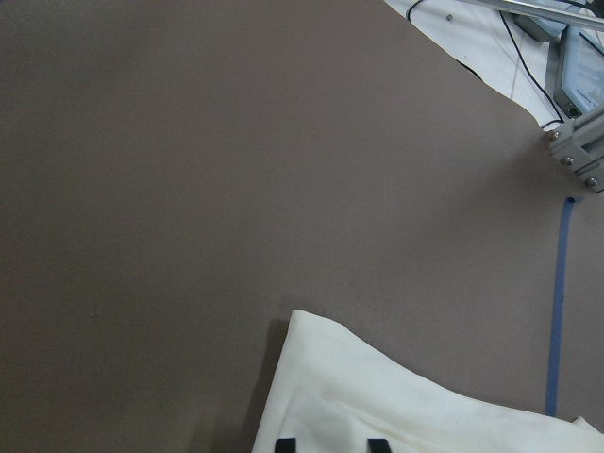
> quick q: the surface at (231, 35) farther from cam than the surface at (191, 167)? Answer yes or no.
yes
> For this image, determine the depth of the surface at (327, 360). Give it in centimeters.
about 22.3 cm
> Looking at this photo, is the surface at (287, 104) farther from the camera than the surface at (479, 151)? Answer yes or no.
no
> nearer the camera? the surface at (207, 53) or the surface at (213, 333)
the surface at (213, 333)
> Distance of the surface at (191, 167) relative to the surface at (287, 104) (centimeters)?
about 8.4 cm
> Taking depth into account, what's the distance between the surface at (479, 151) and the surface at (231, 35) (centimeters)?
about 21.1 cm
